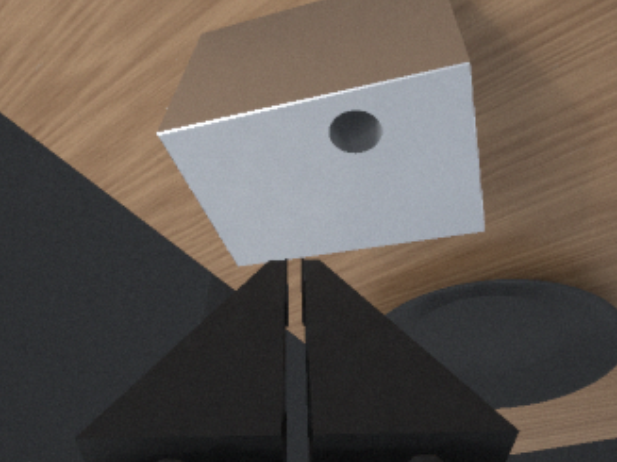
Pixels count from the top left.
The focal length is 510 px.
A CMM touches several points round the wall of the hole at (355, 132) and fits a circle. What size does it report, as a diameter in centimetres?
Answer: approximately 1.8 centimetres
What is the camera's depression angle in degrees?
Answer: approximately 42 deg
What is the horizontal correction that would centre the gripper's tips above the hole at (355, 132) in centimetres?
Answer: approximately 1.6 centimetres
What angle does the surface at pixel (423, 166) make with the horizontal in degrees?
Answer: approximately 0 deg
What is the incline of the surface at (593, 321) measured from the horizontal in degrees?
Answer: approximately 22 deg
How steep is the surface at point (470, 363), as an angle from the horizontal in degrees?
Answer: approximately 0 deg
